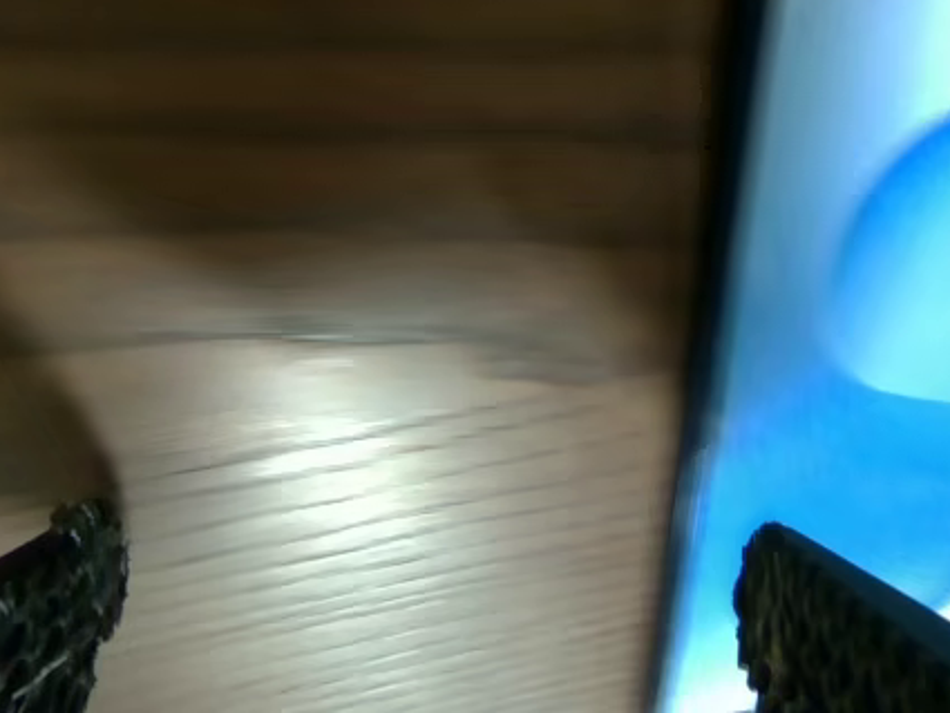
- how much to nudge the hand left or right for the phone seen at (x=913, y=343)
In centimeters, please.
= 7.1 right
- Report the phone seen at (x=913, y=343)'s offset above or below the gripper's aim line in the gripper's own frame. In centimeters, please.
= 2.2 up
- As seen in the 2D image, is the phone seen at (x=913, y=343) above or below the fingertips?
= above
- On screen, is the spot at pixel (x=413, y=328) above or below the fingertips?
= above
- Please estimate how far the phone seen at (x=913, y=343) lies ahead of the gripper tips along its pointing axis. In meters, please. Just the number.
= 0.021
